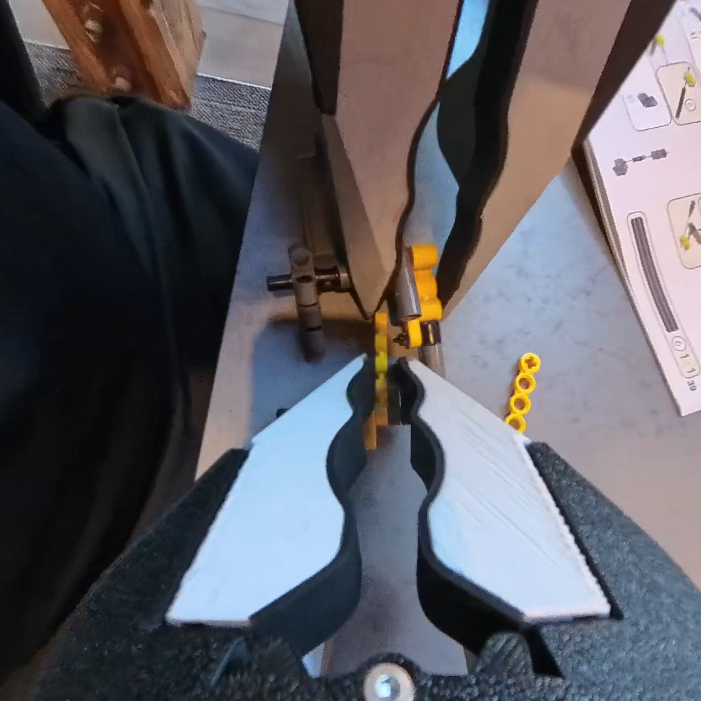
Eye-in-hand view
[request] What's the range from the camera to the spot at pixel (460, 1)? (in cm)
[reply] 10.2
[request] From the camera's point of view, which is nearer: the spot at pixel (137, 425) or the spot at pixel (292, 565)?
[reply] spot at pixel (292, 565)
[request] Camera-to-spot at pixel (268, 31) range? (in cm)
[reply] 107.4
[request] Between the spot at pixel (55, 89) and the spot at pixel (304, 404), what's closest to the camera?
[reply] spot at pixel (304, 404)
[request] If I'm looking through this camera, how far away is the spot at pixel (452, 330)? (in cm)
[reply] 16.5
